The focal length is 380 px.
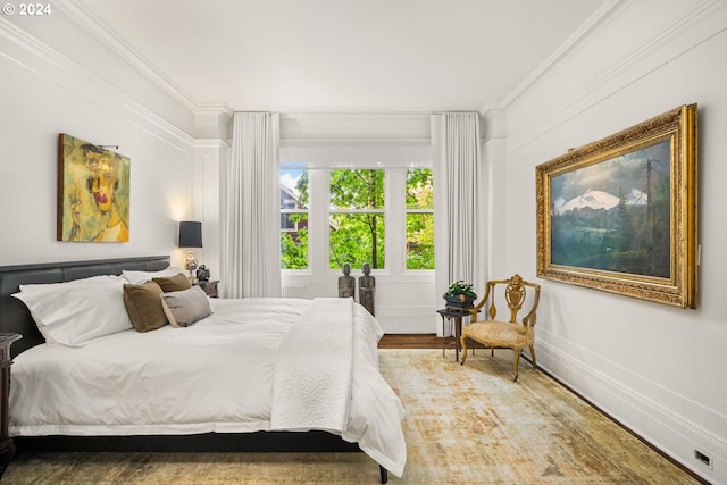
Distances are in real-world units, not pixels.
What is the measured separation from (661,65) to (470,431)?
102 inches

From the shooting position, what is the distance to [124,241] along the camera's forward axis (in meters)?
3.34

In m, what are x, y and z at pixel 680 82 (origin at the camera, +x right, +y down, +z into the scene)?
(1.83, -0.93, 2.19)

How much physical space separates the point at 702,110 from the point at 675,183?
15.6 inches

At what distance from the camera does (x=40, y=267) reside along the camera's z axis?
2.40 m

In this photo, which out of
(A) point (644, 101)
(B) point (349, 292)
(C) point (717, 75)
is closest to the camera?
(C) point (717, 75)

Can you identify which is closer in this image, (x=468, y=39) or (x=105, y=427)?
(x=105, y=427)

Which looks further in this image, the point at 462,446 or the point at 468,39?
the point at 468,39

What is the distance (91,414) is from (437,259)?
3861 millimetres

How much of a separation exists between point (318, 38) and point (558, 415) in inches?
137

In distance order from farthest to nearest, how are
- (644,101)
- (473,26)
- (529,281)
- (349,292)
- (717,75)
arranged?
(349,292) > (529,281) > (473,26) > (644,101) > (717,75)

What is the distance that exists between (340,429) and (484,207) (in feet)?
12.5

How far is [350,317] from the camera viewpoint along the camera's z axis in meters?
2.92

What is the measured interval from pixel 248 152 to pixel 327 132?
1079mm

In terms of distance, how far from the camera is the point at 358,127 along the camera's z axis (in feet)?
16.6

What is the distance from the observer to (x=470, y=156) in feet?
16.2

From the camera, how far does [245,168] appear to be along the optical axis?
492 cm

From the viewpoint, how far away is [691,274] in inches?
80.6

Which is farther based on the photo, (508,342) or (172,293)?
(508,342)

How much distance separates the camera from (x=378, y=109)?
4.85m

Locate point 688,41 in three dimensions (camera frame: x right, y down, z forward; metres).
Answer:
(1.84, -1.13, 2.13)

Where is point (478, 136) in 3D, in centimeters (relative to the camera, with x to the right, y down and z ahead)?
(151, -138, 494)

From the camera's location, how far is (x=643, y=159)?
95.8 inches
